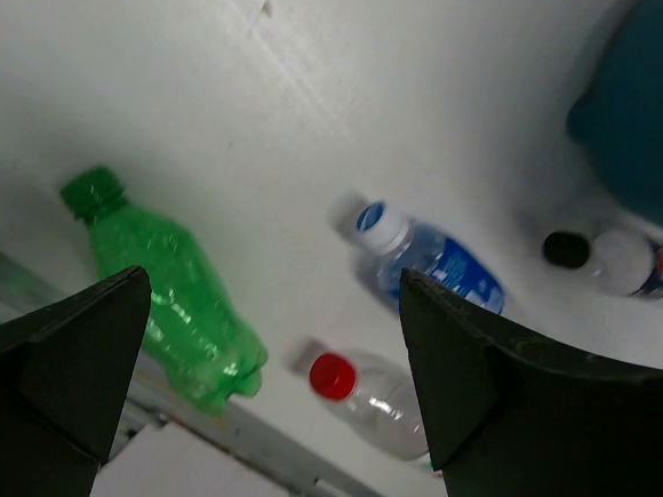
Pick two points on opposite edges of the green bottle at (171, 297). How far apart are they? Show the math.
Actual span ~ 15.2 cm
Endpoints: (90, 170), (232, 392)
Span in the image = sqrt((232 - 90)**2 + (392 - 170)**2) = 264 px
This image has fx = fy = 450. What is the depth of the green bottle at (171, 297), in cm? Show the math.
Depth = focal length * actual span / span in the image = 450 * 15.2 / 264 = 25.9 cm
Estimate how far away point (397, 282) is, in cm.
30.3
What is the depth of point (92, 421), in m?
0.108
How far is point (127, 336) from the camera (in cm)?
13.0
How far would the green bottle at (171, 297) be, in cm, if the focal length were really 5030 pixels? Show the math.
Depth = focal length * actual span / span in the image = 5030 * 15.2 / 264 = 289.6 cm
